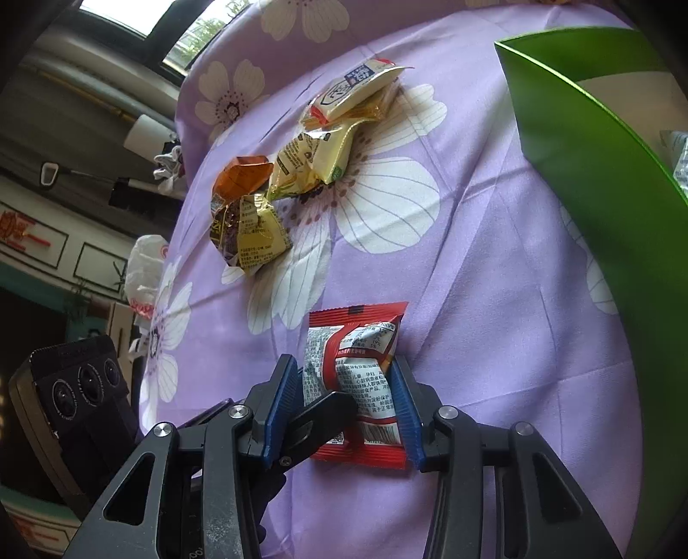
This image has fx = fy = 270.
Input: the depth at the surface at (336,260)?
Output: About 16.8 centimeters.
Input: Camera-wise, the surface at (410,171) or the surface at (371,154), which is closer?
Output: The surface at (410,171).
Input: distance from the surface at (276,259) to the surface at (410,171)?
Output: About 12.3 centimeters.
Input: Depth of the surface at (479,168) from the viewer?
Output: About 12.6 centimeters.
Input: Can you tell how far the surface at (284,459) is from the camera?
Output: About 8.7 centimeters.
